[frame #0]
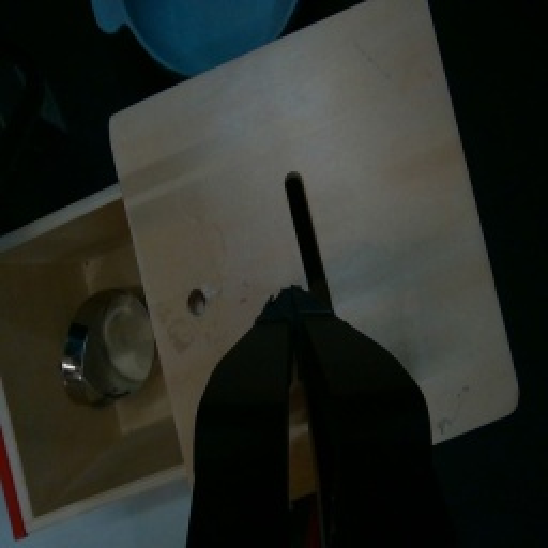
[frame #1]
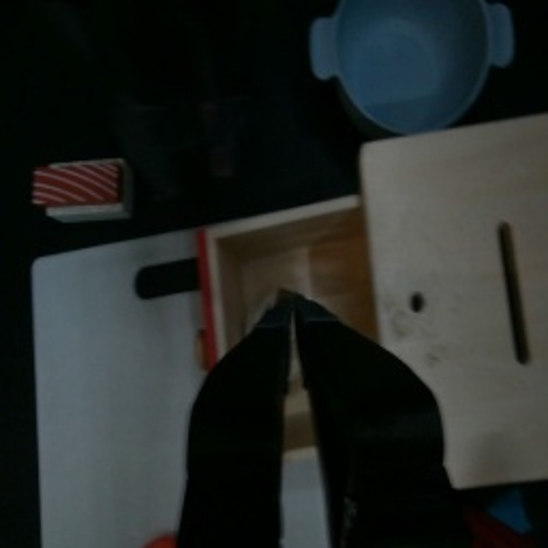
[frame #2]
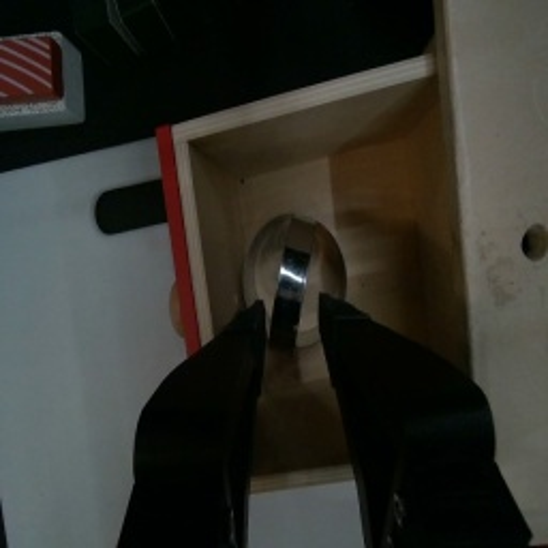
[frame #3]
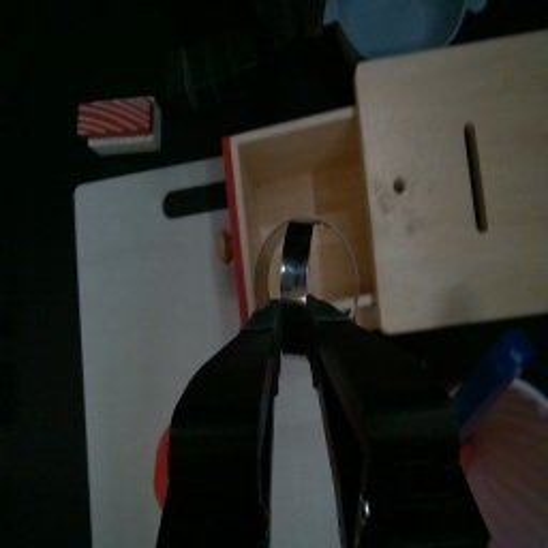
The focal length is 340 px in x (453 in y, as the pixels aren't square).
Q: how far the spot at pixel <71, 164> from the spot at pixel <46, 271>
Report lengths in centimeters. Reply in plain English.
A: I get 9.5 cm.
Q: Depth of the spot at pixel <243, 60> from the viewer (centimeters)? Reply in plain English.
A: About 33.2 cm.
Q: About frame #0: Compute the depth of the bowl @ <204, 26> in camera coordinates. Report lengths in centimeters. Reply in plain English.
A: Estimated at 24.8 cm.
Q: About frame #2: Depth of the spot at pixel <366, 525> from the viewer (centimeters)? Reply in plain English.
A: The camera is 10.1 cm from the spot at pixel <366, 525>.
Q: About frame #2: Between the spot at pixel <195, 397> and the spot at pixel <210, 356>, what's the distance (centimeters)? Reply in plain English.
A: About 1.8 cm.
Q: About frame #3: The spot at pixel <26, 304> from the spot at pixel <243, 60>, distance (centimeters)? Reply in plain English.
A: Roughly 30.7 cm.
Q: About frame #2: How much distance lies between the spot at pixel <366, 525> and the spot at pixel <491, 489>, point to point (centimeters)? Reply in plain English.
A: ~4.4 cm
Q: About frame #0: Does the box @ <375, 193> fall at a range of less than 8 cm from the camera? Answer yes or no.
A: no
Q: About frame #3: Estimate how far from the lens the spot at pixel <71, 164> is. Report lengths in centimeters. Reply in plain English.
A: It's about 37.8 cm away.
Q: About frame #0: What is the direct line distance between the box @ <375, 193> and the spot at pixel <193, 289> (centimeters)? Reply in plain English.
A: About 8.2 cm apart.
